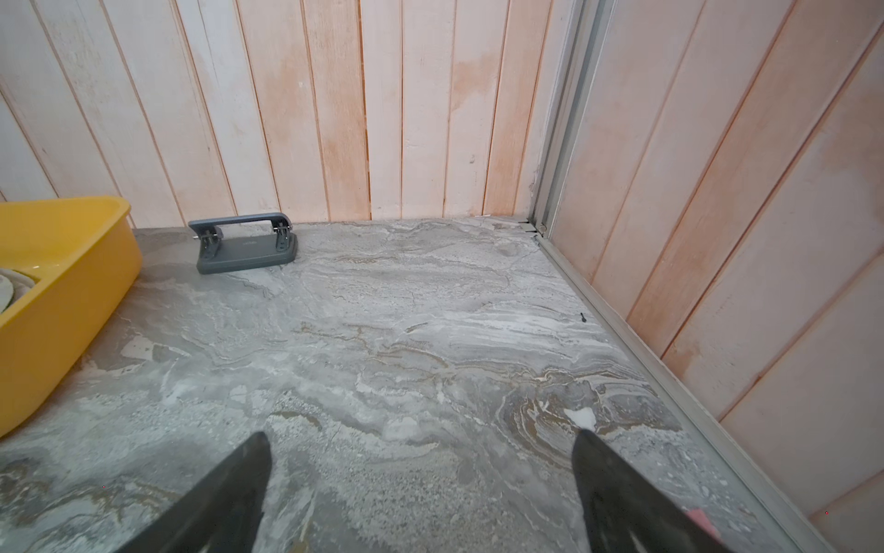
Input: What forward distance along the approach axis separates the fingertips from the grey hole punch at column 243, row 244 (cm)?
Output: Counting only the direction the gripper points, the grey hole punch at column 243, row 244 is ahead of the jaw tips by 28.6 centimetres.
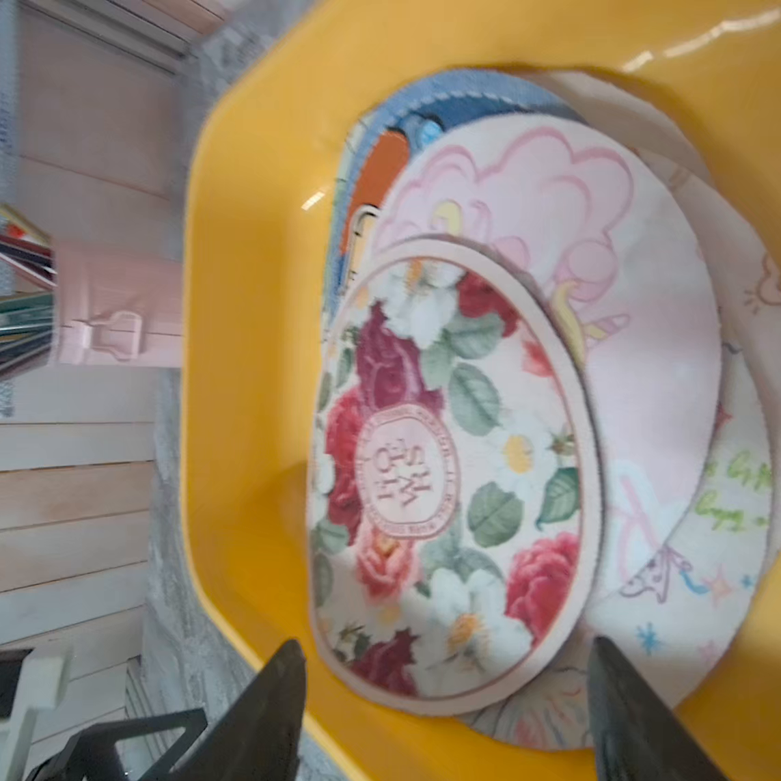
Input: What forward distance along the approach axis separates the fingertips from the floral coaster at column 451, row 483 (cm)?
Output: Counting only the direction the gripper points, the floral coaster at column 451, row 483 is ahead of the jaw tips by 9.0 centimetres.
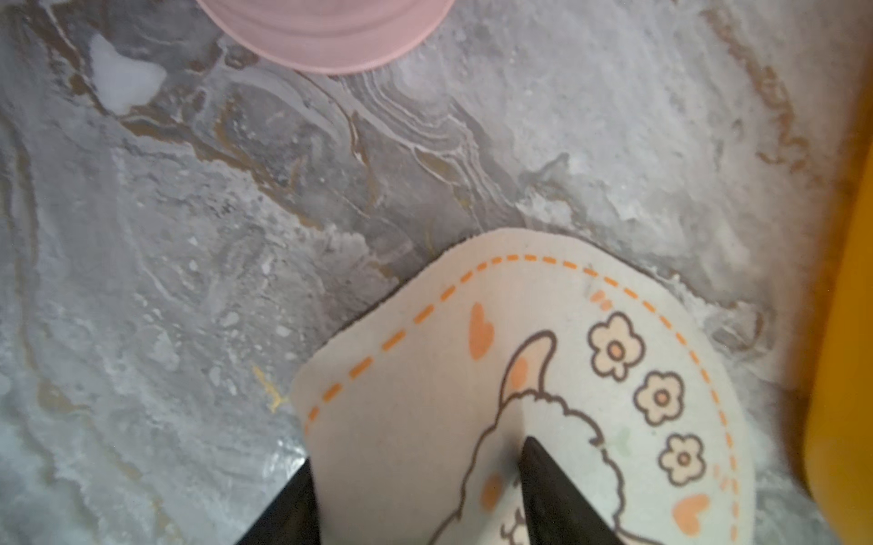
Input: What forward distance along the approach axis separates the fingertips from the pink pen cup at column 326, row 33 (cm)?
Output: Counting only the direction the gripper points, the pink pen cup at column 326, row 33 is ahead of the jaw tips by 4.5 centimetres.
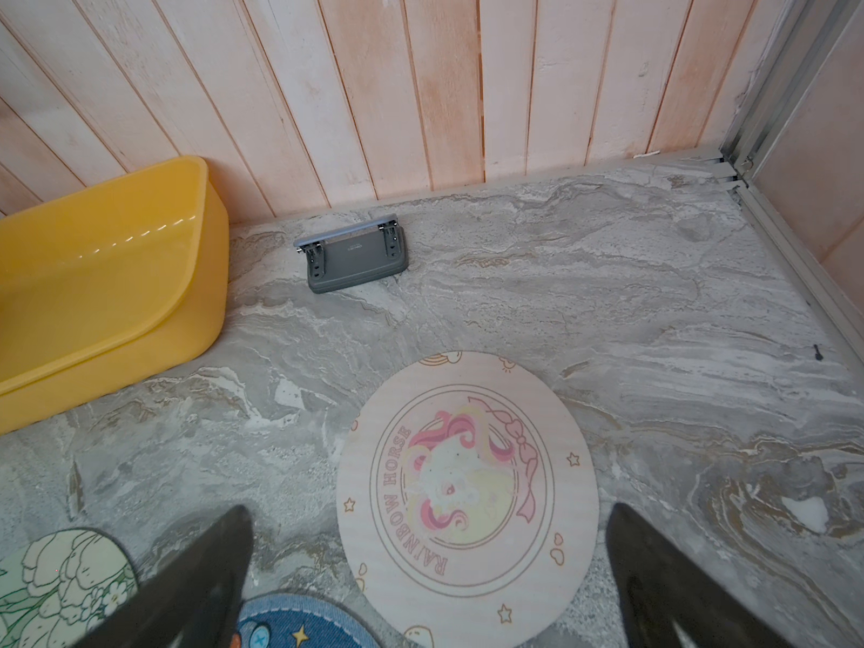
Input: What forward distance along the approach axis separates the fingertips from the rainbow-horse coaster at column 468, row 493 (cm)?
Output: Counting only the direction the gripper points, the rainbow-horse coaster at column 468, row 493 is ahead of the jaw tips by 11.2 centimetres.
